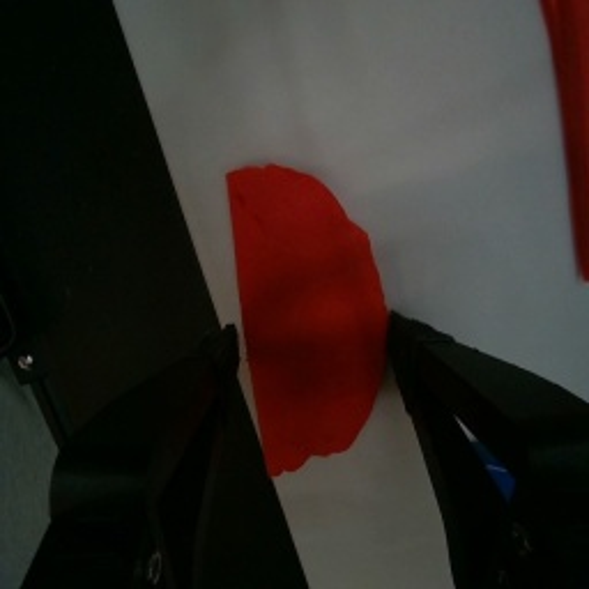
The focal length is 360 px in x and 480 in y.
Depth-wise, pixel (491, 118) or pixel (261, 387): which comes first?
Looks like pixel (491, 118).
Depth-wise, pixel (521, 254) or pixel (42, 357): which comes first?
Looks like pixel (521, 254).
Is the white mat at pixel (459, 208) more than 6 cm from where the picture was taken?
Yes
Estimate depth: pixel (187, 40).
Around 14.8 cm.
